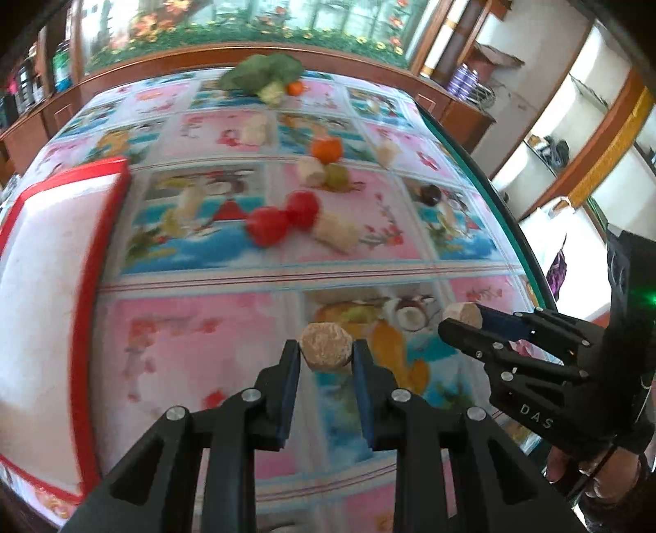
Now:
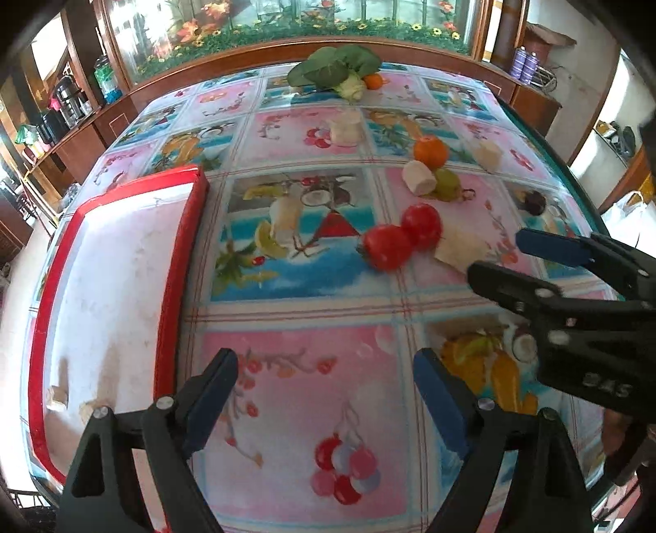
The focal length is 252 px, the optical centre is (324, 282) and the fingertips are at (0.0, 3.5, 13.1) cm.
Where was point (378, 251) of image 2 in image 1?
[259, 229]
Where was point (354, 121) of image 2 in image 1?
[263, 123]
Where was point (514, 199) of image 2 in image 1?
[410, 192]
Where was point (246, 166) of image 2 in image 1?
[165, 161]
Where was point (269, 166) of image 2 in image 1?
[184, 161]
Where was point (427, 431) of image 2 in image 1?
[306, 389]
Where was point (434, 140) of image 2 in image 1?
[333, 139]
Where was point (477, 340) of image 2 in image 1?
[354, 309]
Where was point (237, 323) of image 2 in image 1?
[141, 292]
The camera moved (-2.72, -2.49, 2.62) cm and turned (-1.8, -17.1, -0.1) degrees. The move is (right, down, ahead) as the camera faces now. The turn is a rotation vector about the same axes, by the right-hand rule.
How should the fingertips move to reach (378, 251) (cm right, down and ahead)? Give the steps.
Match in image 1: (259, 229)
Lens distortion: too large to triangulate
Depth by eye ≈ 15.1 cm
Right of the camera = (x − centre x) × depth ÷ focal length = (378 − 324) × 15.1 ÷ 252 = 3.2 cm
Down from the camera = (y − centre y) × depth ÷ focal length = (251 − 282) × 15.1 ÷ 252 = -1.9 cm
From the fingertips = (right, down, depth) − fingertips = (3.2, -1.9, 15.1) − (0.0, 3.5, 13.1) = (3.2, -5.4, 2.0) cm
Between the fingers? no
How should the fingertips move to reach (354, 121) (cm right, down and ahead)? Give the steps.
Match in image 1: (263, 123)
Lens distortion: too large to triangulate
Depth by eye ≈ 21.2 cm
Right of the camera ≈ 2.9 cm
Down from the camera ≈ -15.9 cm
From the fingertips = (right, down, depth) − fingertips = (2.9, -15.9, 21.2) − (0.0, 3.5, 13.1) = (2.9, -19.4, 8.1) cm
Between the fingers? no
